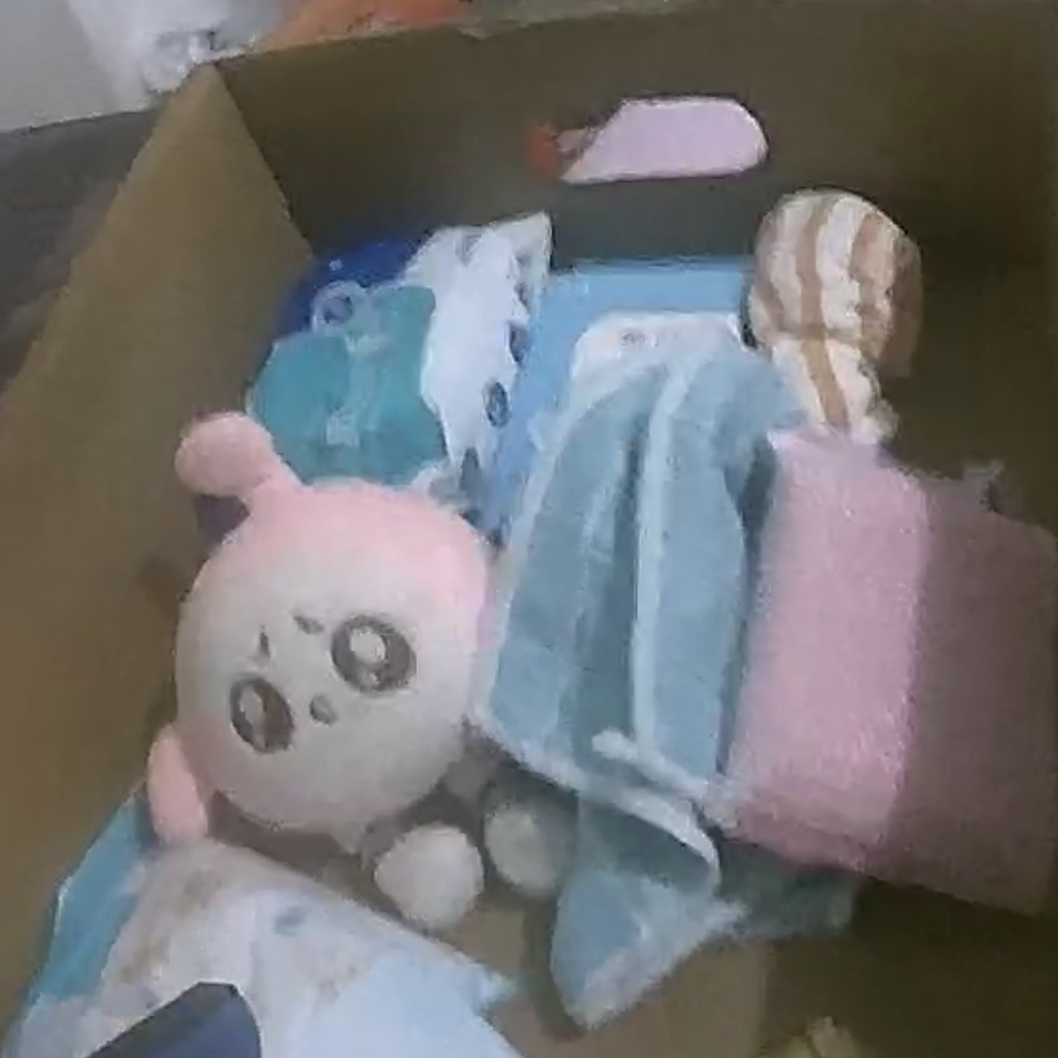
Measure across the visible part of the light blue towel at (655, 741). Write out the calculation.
Physical size ≈ 14.9 cm
Endpoints: (616, 369), (679, 963)
Size in the image = √((679 - 616)² + (963 - 369)²) = 597 px
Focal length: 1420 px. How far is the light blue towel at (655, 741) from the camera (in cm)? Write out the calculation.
Depth = focal length × physical size / size in the image = 1420 × 14.9 / 597 = 35.4 cm
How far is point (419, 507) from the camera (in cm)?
35.4
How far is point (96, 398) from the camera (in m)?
0.372
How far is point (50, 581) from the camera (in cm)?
35.4
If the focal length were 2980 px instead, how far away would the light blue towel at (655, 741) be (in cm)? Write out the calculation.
Depth = focal length × physical size / size in the image = 2980 × 14.9 / 597 = 74.4 cm
